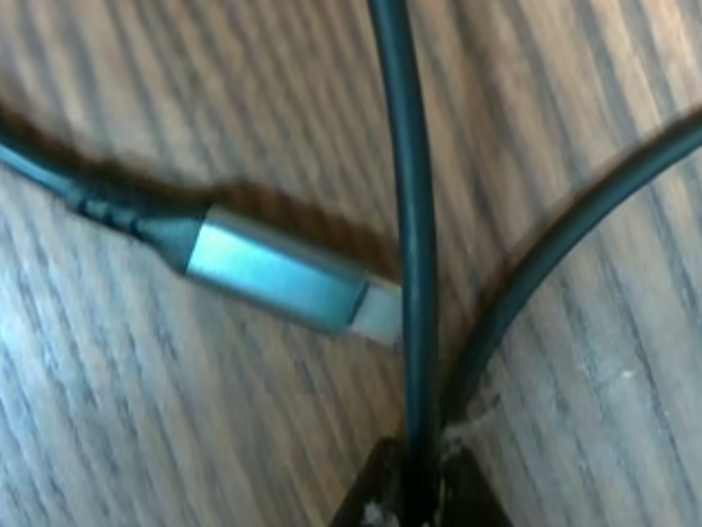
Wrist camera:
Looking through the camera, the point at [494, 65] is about 0.093 m away.
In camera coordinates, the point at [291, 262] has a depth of 0.092 m.
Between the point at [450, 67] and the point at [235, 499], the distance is 0.065 m.
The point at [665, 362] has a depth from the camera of 0.099 m.
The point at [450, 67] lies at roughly 0.093 m from the camera.
